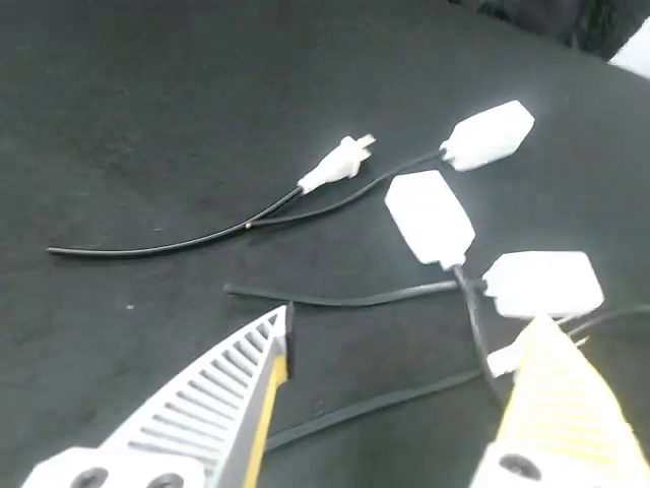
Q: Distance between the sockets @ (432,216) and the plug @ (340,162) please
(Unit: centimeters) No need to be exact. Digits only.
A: 6
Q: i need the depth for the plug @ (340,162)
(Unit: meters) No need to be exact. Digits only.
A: 0.24
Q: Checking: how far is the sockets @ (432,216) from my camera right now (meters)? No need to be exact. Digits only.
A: 0.23
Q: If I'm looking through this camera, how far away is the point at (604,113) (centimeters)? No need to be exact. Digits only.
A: 31
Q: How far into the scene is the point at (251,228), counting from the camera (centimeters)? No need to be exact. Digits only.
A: 23
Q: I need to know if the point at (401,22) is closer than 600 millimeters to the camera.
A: Yep.
